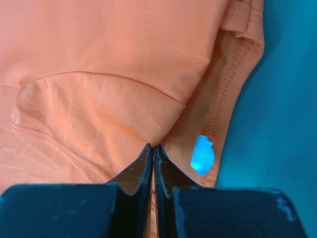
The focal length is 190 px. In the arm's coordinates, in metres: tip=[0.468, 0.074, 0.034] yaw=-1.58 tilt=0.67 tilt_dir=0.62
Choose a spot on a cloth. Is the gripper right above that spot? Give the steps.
Cloth: pixel (109, 99)
Spot straight below the gripper: (159, 141)
Gap right in the image ~ -0.035 m
Gap up in the image ~ 0.035 m
Image right, in the arm's axes = (cos(yaw), sin(yaw)) = (cos(-1.58), sin(-1.58)) = (-0.009, -1.000)
Image up, in the arm's axes = (-sin(yaw), cos(yaw)) = (1.000, -0.009)
Move = gap right * image right + gap up * image up = -0.035 * (-0.009, -1.000) + 0.035 * (1.000, -0.009) = (0.035, 0.035) m
Goal = tip + move = (0.468, 0.074) + (0.035, 0.035) = (0.503, 0.109) m
Length of the move = sqrt(0.035**2 + 0.035**2) = 0.049 m
Lined up (within 0.02 m)? 0.049 >= 0.02, so no
